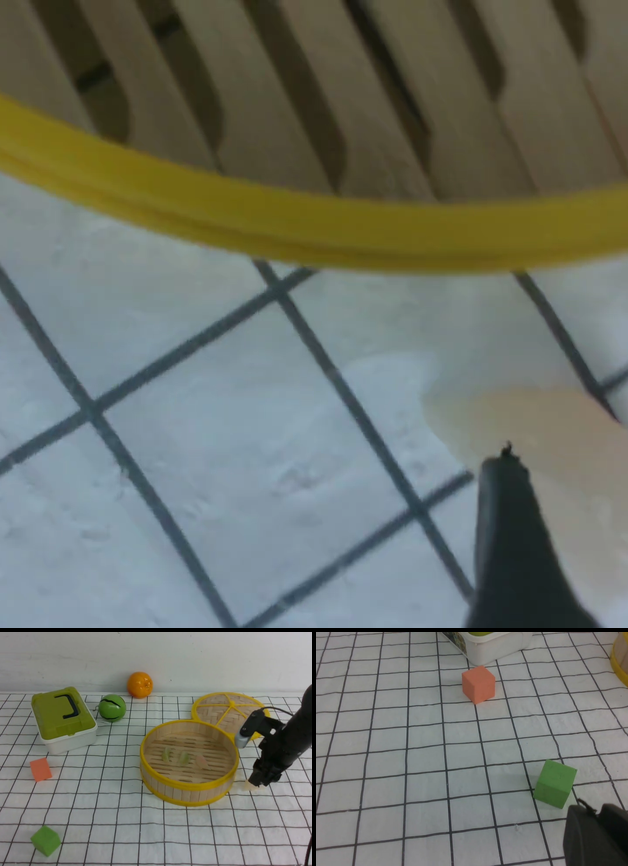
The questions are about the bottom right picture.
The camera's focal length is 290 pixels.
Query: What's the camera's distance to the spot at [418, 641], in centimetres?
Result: 54.1 centimetres.
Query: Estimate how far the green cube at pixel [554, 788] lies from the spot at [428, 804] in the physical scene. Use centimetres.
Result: 13.8 centimetres.
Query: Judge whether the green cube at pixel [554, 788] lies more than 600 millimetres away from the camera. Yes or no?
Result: No.
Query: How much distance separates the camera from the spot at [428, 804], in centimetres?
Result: 32.7 centimetres.
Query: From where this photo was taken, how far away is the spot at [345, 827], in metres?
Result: 0.312 metres.
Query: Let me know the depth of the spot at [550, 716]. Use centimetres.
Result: 41.5 centimetres.
